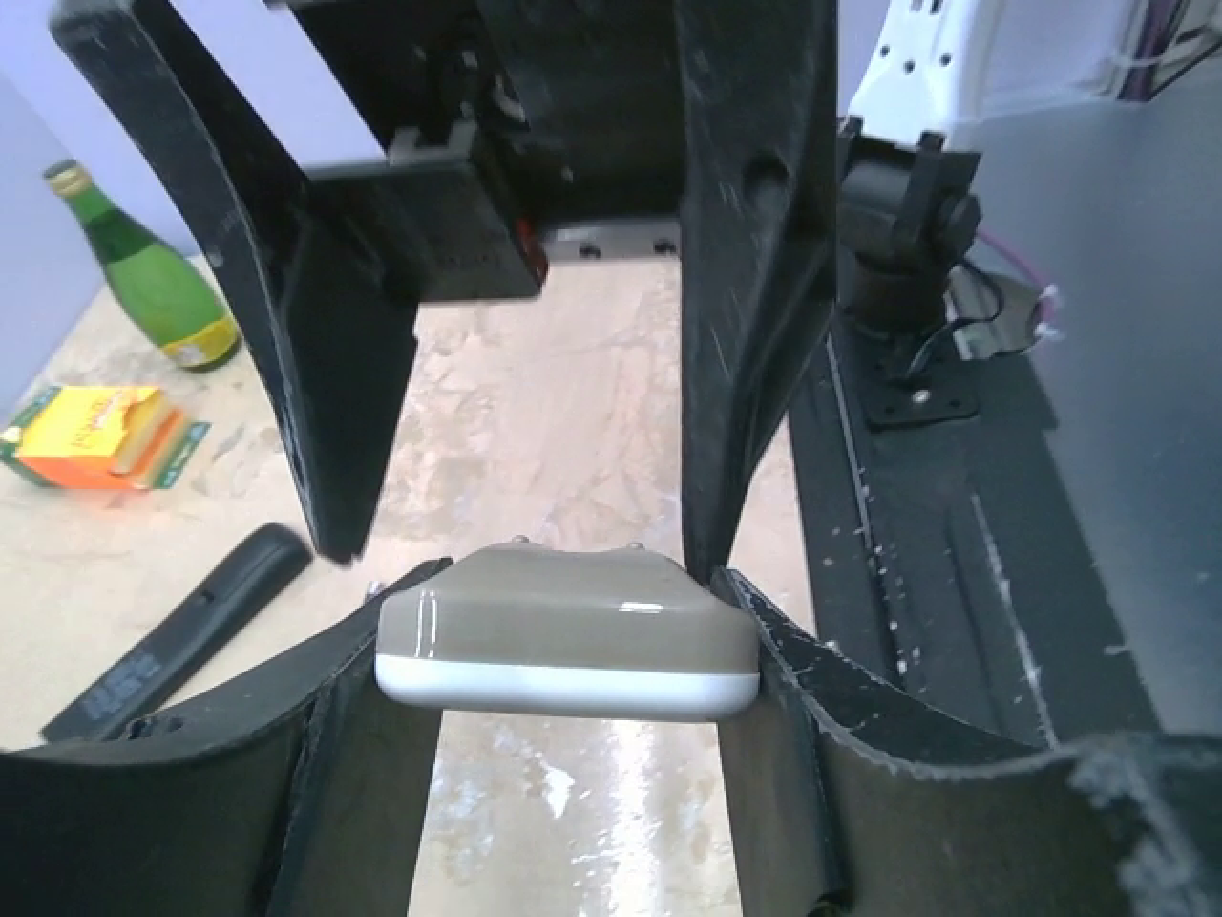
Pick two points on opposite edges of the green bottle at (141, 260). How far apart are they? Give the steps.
Actual size ≈ 5.5 cm
Edges: (113, 289), (162, 240)
Apparent size = √((162 − 113)² + (289 − 240)²) = 69 px
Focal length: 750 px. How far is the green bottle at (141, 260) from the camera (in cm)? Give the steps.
Distance = focal length × actual size ÷ apparent size = 750 × 5.5 ÷ 69 = 59.8 cm
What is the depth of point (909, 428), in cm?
47.6
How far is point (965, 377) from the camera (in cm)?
48.6
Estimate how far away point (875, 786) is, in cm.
5.7
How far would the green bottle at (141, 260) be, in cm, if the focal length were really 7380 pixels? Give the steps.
Distance = focal length × actual size ÷ apparent size = 7380 × 5.5 ÷ 69 = 588.3 cm
